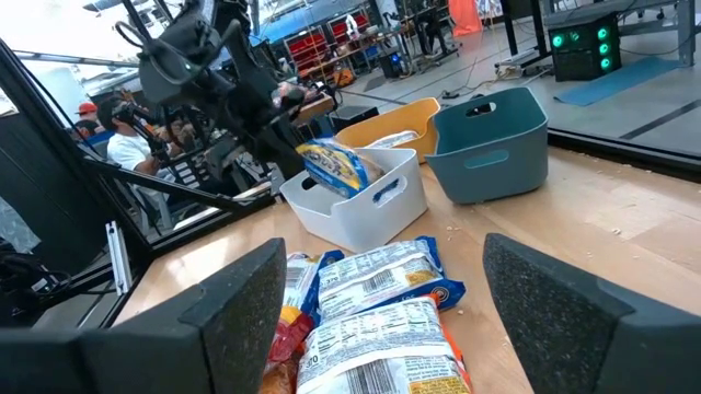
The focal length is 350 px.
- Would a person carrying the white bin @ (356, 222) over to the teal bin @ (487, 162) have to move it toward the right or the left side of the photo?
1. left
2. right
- 2
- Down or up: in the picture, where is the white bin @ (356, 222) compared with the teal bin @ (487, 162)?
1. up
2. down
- 2
